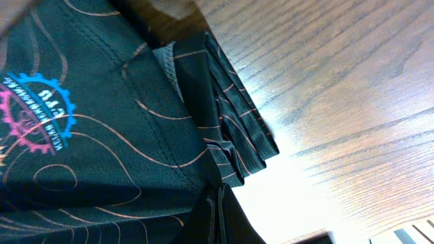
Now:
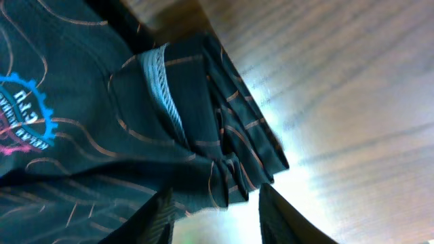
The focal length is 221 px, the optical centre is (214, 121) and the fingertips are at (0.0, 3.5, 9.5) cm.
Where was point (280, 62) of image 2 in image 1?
[282, 66]
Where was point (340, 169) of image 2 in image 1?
[331, 159]
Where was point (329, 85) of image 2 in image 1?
[322, 85]
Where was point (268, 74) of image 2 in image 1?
[273, 77]
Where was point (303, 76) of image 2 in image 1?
[301, 78]
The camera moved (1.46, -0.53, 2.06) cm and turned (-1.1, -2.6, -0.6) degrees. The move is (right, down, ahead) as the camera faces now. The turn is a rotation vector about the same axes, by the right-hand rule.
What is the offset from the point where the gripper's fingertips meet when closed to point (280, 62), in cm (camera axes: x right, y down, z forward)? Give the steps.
Match in image 1: (282, 66)
Lens distortion: small
With the camera's turn undone = (282, 66) rotated by (1.1, 2.6, 0.6) degrees = (294, 61)
Shift in x = 294 - 280 = 14 px
Pixels from centre = 294 - 214 = 80 px
Depth = (focal length * move right - pixels from centre * move ahead) / shift = (221 * 1.46 - 80 * 2.06) / 14 = (322.66 - 164.8) / 14 = 157.86 / 14 = 11.3 cm
Right of the camera = (x - centre x) * depth / focal length = (280 - 214) * 11.3 / 221 = 3.4 cm
Down from the camera = (y - centre y) * depth / focal length = (62 - 121) * 11.3 / 221 = -3.0 cm
From the fingertips = (right, down, depth) - fingertips = (3.4, -3.0, 11.3) - (0.0, 3.5, 9.5) = (3.4, -6.5, 1.8) cm
Between the fingers? no
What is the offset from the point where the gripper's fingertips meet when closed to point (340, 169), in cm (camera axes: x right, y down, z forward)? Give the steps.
Match in image 1: (331, 159)
Lens distortion: small
With the camera's turn undone = (331, 159) rotated by (1.1, 2.6, 0.6) degrees = (343, 157)
Shift in y = 157 - 169 = -12 px
Pixels from centre = 157 - 121 = 36 px
Depth = (focal length * move down - pixels from centre * move ahead) / shift = (221 * (-0.53) - 36 * 2.06) / (-12) = (-117.13 - 74.16) / (-12) = -191.29 / (-12) = 15.9 cm
Right of the camera: about 9.2 cm
Down from the camera: about 3.6 cm
From the fingertips = (right, down, depth) - fingertips = (9.2, 3.6, 15.9) - (0.0, 3.5, 9.5) = (9.2, 0.1, 6.4) cm
Between the fingers? no
